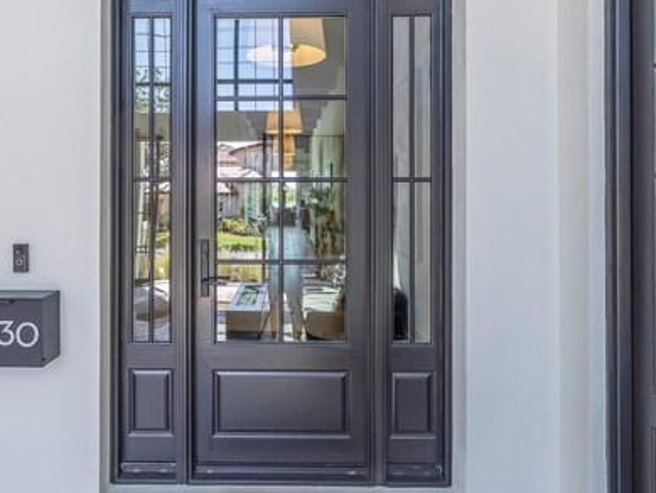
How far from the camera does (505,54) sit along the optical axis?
6.77 feet

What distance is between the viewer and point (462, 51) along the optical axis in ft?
6.78

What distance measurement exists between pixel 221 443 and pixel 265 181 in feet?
3.63

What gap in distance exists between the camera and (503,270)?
2128 millimetres

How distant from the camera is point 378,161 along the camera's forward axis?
6.91ft

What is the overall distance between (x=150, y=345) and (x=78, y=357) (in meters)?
0.28

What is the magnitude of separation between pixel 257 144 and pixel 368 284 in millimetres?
745

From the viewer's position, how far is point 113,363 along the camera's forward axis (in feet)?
6.86

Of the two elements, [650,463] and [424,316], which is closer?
[650,463]

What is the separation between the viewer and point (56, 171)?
1.92m

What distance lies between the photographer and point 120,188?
6.72ft

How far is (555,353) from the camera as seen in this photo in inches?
85.5

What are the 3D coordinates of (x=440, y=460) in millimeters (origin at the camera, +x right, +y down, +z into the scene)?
(451, 869, 2265)

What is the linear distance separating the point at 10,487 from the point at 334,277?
154cm

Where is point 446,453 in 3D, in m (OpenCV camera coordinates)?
(0.47, 0.83, 2.25)

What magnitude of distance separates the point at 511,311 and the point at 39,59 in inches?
83.4

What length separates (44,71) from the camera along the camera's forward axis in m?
1.89

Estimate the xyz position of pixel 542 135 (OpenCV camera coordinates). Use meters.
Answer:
(0.83, -0.44, 2.10)

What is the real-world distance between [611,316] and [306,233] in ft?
3.69
